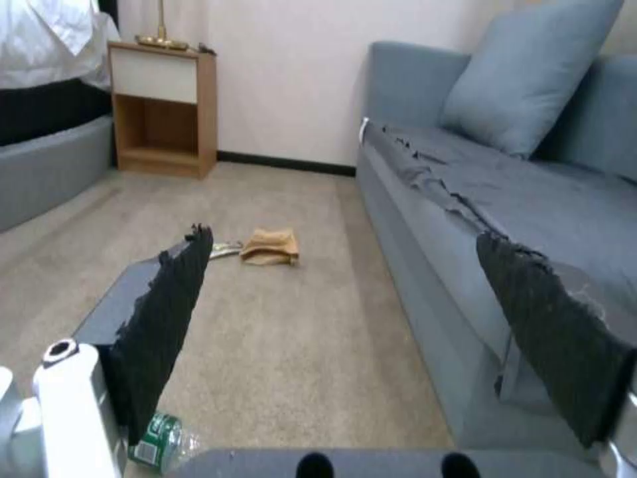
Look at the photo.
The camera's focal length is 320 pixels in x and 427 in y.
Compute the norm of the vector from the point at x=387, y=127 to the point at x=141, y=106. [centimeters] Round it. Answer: About 129 centimeters, straight-line.
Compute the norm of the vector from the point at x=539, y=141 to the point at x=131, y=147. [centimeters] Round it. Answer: About 176 centimeters, straight-line.
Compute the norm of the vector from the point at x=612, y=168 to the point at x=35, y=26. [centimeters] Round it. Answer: About 189 centimeters, straight-line.
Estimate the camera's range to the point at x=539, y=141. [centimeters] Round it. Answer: About 110 centimeters from the camera.
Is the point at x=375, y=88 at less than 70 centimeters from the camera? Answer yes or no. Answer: no
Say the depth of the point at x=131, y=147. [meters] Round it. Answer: The camera is 1.59 meters from the point at x=131, y=147.
